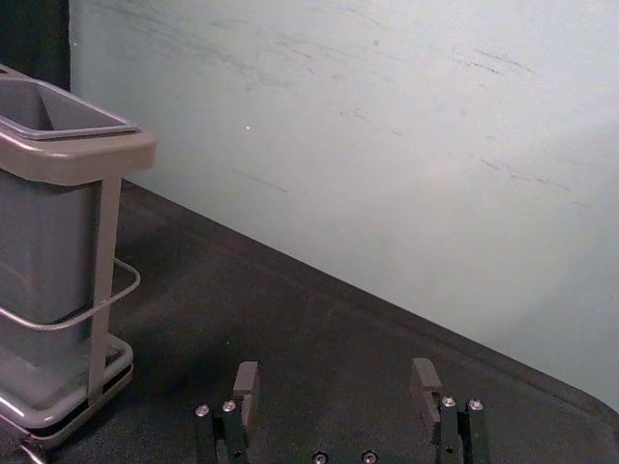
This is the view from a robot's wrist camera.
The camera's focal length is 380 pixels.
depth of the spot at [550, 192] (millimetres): 591
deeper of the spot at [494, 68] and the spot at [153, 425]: spot at [494, 68]
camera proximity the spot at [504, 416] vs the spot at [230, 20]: spot at [504, 416]
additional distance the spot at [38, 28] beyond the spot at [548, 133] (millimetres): 133
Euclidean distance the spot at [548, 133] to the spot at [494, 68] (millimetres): 128
